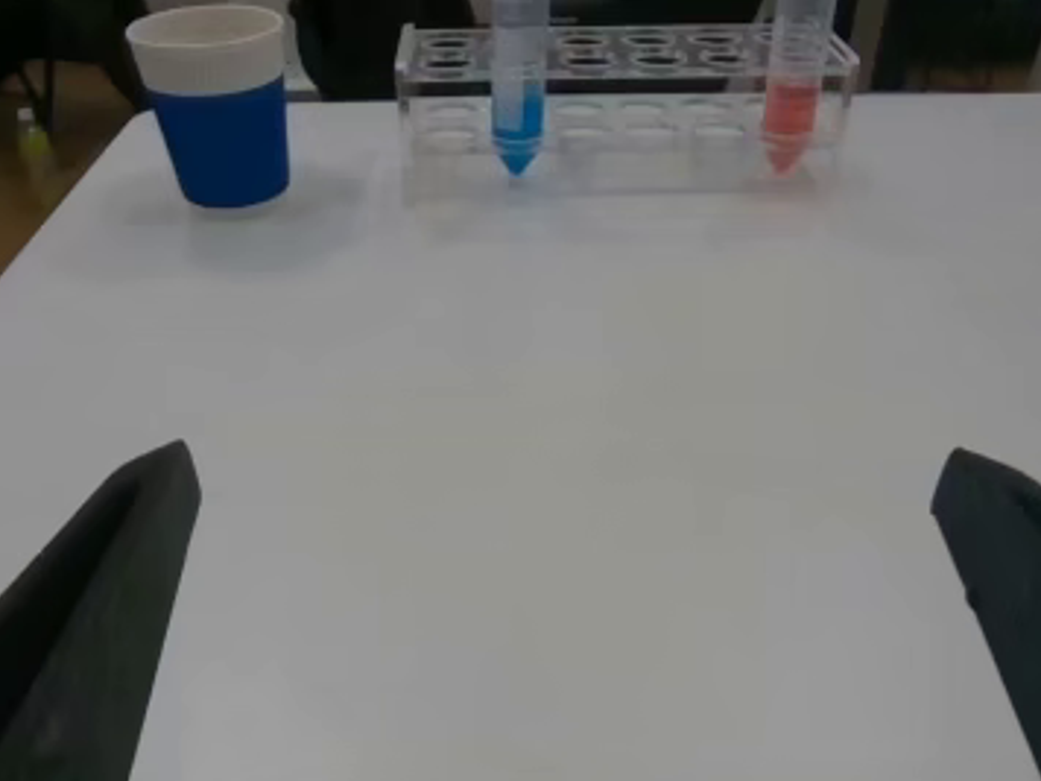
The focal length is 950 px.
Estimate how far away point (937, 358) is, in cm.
39.9
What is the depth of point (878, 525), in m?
0.32
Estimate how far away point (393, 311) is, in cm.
43.4
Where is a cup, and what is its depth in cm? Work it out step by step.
Location: (206, 48)
Endpoints: (152, 108), (284, 104)
Size in the image = sqrt((284 - 152)^2 + (108 - 104)^2) = 132 px
Physical size ≈ 6.5 cm
Distance from the camera = focal length * physical size / size in the image = 950 * 6.5 / 132 = 46.8 cm
